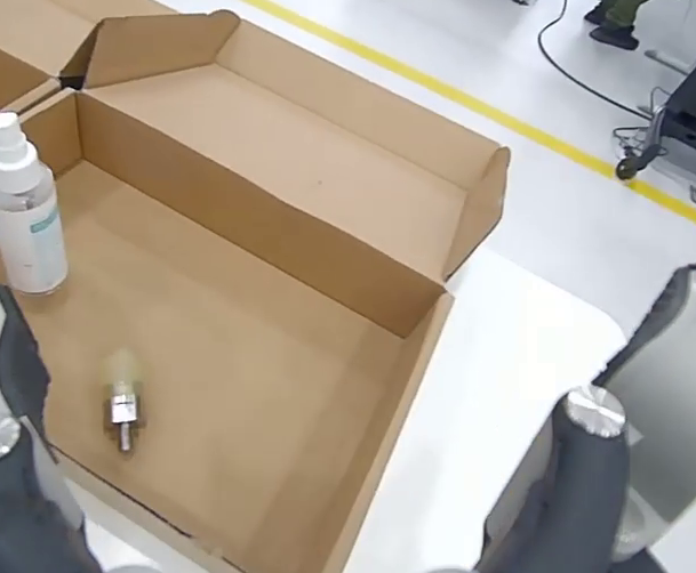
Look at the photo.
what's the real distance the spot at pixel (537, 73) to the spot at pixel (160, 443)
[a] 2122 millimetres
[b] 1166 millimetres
a
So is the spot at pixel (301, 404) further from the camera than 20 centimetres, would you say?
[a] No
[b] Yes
b
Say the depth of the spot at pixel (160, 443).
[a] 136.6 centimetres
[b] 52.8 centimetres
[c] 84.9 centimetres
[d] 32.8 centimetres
d
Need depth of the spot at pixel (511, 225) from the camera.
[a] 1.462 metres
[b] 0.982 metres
a
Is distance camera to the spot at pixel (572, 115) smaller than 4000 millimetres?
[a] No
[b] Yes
b
